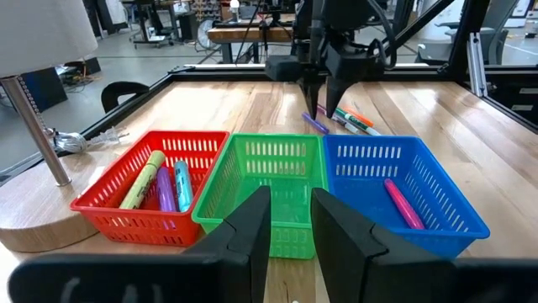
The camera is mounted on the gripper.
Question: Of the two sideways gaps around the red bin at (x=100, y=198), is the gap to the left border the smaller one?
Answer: yes

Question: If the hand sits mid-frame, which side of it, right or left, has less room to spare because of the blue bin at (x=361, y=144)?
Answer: right

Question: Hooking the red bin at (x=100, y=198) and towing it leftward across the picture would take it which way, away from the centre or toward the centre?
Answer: away from the centre

